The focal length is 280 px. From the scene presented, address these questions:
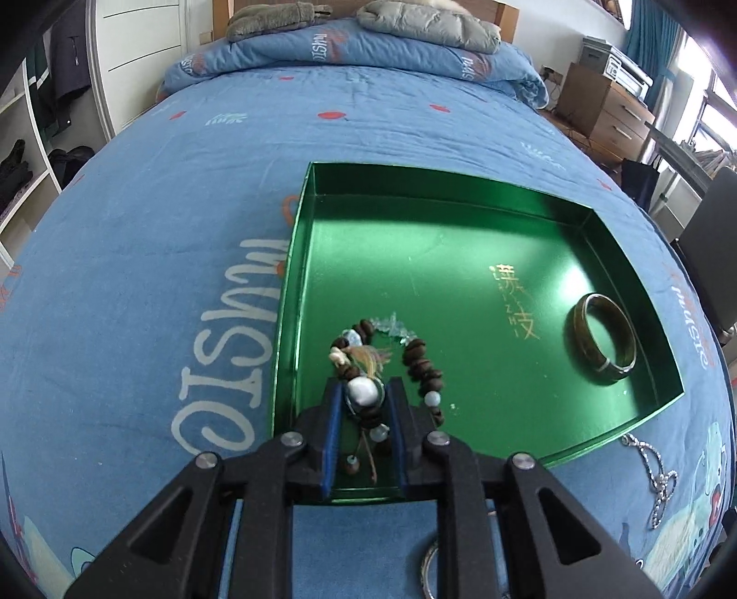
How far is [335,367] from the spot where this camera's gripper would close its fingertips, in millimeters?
18

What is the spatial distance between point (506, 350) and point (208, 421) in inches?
6.80

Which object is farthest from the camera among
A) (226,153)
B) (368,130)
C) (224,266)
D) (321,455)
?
(368,130)

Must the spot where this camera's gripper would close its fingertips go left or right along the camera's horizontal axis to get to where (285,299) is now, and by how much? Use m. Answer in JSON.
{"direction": "left", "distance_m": 0.036}

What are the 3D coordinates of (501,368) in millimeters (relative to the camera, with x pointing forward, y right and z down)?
(149, 80, 34)

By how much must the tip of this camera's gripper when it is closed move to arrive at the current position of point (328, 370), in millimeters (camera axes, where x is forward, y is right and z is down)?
(11, -18, -4)

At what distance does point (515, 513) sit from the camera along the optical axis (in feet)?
0.155

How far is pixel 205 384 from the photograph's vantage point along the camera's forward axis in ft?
0.430

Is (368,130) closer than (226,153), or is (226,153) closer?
(226,153)

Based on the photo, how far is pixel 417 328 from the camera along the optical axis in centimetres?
15.9

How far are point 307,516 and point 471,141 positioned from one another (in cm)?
47.3

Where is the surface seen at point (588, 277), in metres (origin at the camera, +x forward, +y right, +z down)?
(0.203, 0.210, -0.031)

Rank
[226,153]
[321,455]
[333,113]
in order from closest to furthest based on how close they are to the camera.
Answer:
[321,455] → [226,153] → [333,113]

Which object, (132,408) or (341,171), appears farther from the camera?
(341,171)

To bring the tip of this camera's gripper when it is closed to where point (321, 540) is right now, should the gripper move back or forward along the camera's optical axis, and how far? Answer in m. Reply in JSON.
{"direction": "back", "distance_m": 0.033}

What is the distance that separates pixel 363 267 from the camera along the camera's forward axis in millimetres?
182

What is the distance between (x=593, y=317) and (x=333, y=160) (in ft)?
0.940

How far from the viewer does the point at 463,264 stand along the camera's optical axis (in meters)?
0.191

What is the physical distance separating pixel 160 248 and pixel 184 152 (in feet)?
0.685

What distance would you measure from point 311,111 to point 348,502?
0.486 metres

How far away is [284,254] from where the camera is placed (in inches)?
7.26

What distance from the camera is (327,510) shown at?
0.106m

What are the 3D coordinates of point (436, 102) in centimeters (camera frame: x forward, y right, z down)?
(48.0, 15.8, -45.6)

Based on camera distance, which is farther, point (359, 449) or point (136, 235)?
point (136, 235)

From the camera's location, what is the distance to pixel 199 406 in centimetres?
12.4

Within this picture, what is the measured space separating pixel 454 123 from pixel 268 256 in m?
0.425

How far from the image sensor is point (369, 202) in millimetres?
219
